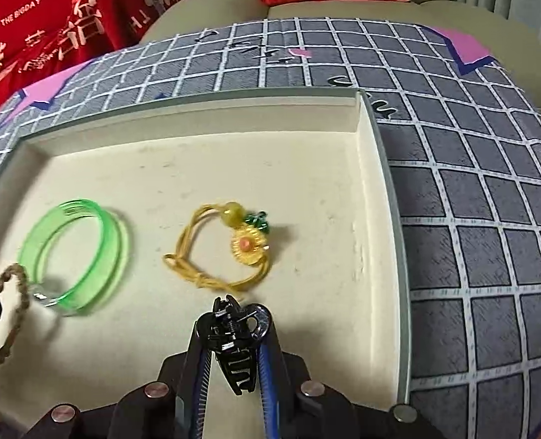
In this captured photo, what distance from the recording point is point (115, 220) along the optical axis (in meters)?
0.17

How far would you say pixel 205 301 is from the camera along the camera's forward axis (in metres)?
0.14

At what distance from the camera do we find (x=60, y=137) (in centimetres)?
21.2

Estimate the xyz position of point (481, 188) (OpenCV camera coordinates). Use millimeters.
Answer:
(142, -25, 171)

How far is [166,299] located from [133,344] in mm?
29

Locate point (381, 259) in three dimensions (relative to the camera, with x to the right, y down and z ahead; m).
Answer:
(0.051, 0.017, 0.135)

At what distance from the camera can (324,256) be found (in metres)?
0.15

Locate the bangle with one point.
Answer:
(74, 257)

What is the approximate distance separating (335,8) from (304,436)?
0.83 m

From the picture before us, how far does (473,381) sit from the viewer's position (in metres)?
0.11

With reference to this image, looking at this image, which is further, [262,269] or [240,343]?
[262,269]

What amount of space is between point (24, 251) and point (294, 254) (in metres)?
0.17

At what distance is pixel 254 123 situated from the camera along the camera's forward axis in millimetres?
201

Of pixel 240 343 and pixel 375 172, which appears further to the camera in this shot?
pixel 375 172

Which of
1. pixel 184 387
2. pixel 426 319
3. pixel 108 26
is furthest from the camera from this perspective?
pixel 108 26

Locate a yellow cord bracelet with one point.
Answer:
[219,257]

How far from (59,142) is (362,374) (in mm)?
279

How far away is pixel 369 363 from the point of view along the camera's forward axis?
0.12 metres

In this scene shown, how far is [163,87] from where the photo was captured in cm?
26.6
